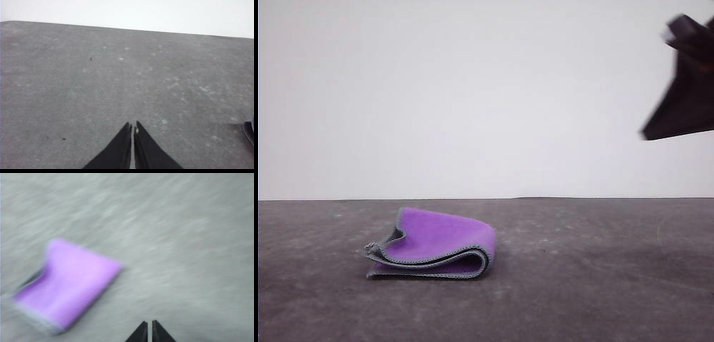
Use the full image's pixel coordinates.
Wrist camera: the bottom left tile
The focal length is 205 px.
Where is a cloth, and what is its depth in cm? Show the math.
Pixel: (68, 286)
Edges: (29, 320), (90, 250)
Apparent size = √((90 - 29)² + (320 - 250)²) = 93 px
Actual size ≈ 13.4 cm
Distance = focal length · actual size / apparent size = 205 · 13.4 / 93 = 29.5 cm
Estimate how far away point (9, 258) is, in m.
0.38
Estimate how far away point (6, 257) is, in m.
0.39
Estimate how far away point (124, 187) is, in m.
0.48
